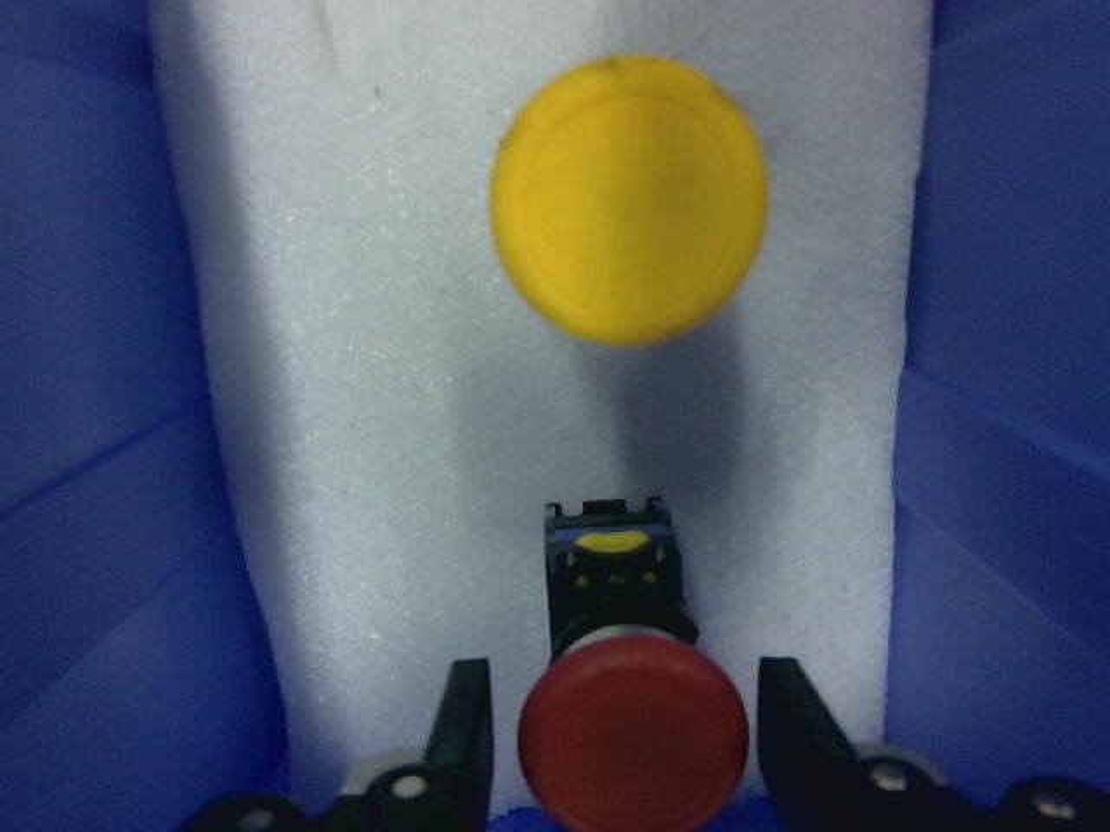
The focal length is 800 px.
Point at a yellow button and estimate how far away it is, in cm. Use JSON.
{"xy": [630, 200], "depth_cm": 11.2}
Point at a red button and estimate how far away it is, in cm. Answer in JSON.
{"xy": [633, 723], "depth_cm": 13.5}
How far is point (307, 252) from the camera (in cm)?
19.2
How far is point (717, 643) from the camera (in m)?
0.217
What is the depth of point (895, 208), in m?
0.188
